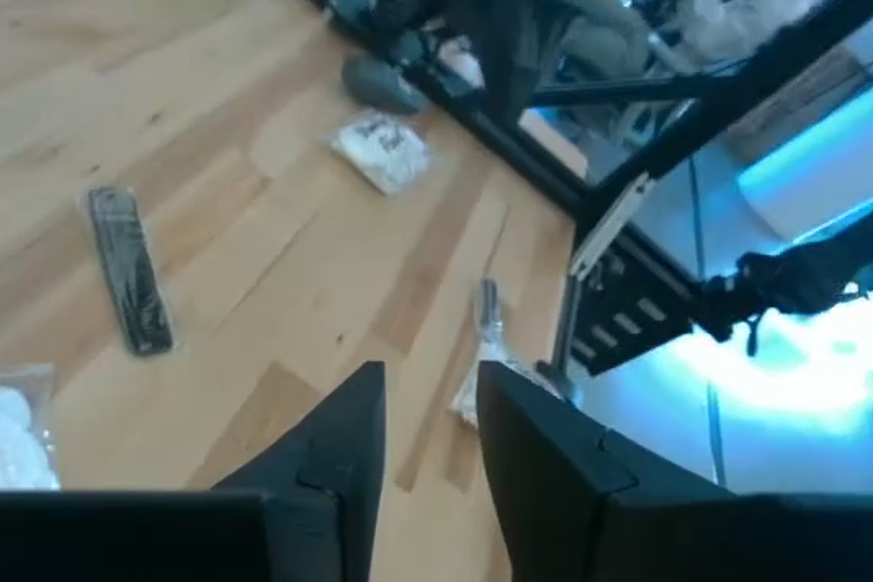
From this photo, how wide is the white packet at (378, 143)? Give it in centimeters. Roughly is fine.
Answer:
My estimate is 9 cm.
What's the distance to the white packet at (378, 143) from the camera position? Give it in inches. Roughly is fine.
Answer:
Estimated at 21 in.
